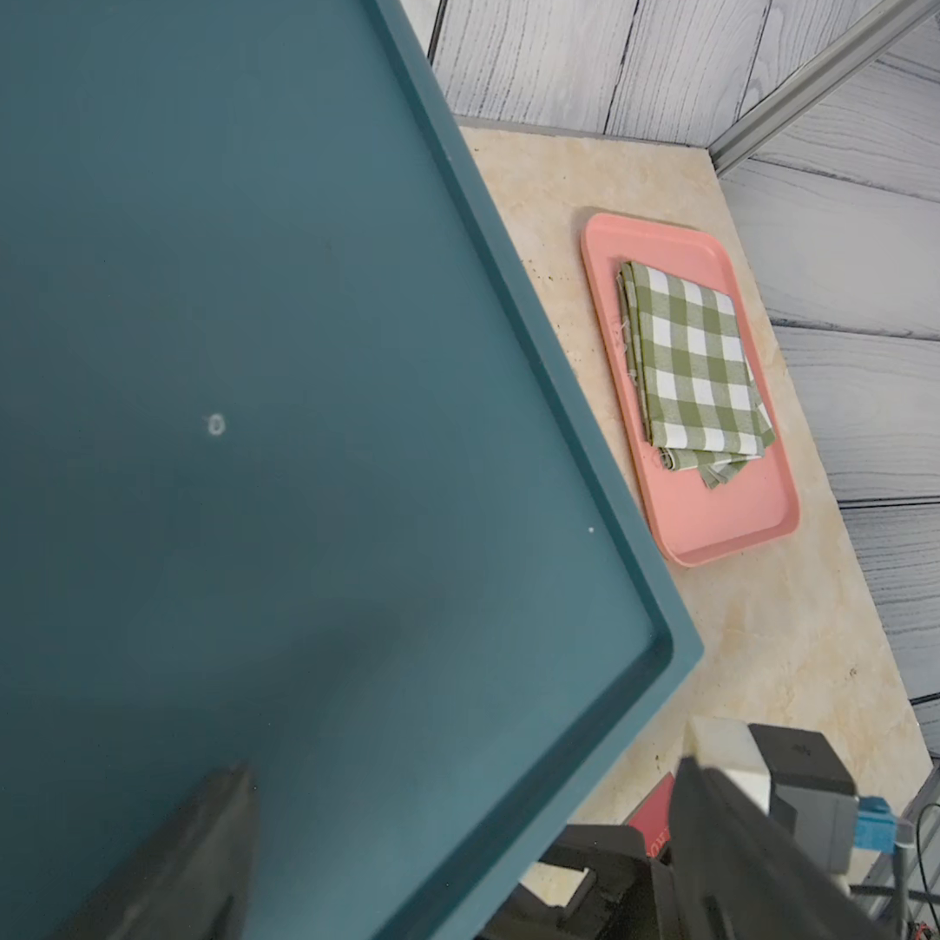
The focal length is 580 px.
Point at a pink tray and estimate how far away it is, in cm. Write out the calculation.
Position in the image: (702, 523)
Endpoints: (649, 222), (733, 551)
Size in the image = sqrt((733 - 649)**2 + (551 - 222)**2) = 340 px
Real size ~ 30.4 cm
Distance from the camera = focal length * real size / size in the image = 580 * 30.4 / 340 = 51.9 cm
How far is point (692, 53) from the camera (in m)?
0.54
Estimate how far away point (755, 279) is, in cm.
72.4
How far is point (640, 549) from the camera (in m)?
0.15
